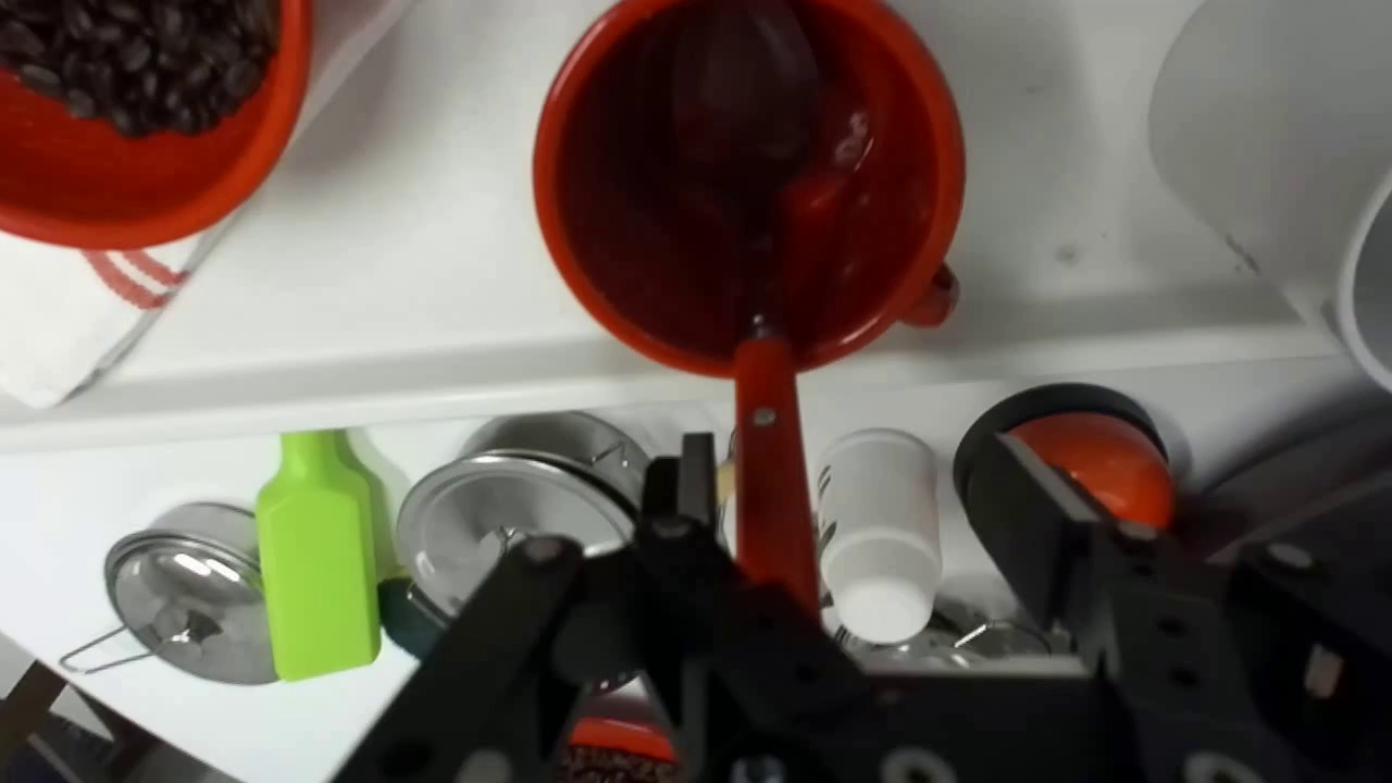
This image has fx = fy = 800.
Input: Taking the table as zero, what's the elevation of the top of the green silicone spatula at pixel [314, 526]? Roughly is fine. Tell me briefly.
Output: It reaches 5 centimeters.
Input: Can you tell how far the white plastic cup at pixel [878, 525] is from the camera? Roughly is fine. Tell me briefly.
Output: The camera is 27 centimeters from the white plastic cup at pixel [878, 525].
